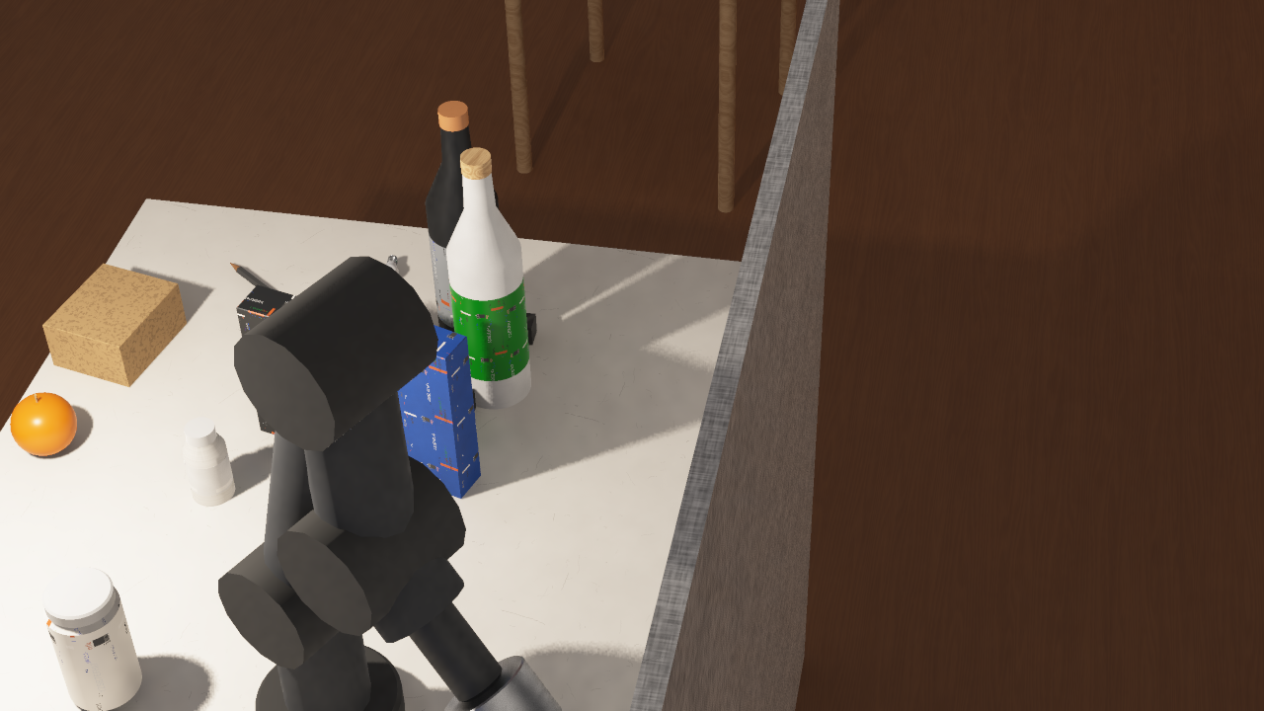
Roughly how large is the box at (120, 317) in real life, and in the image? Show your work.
Physical size ≈ 13.4 cm
Edge pixels: (73, 370), (156, 278)
Size in the image = sqrt((156 - 73)^2 + (370 - 278)^2) = 124 px
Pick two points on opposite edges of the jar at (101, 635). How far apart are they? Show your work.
Physical size ≈ 6.5 cm
Edge pixels: (55, 650), (128, 627)
Size in the image = sqrt((128 - 55)^2 + (650 - 627)^2) = 77 px
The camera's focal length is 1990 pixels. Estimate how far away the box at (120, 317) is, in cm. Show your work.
Depth = focal length * physical size / size in the image = 1990 * 13.4 / 124 = 215.0 cm
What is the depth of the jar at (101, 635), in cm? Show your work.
Depth = focal length * physical size / size in the image = 1990 * 6.5 / 77 = 168.0 cm
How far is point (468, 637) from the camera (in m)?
1.564
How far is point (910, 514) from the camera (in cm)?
293.6
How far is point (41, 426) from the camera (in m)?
2.034
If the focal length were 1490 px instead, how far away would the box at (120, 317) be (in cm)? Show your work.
Depth = focal length * physical size / size in the image = 1490 * 13.4 / 124 = 161.0 cm
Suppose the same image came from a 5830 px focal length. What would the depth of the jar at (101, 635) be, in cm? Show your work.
Depth = focal length * physical size / size in the image = 5830 * 6.5 / 77 = 492.1 cm
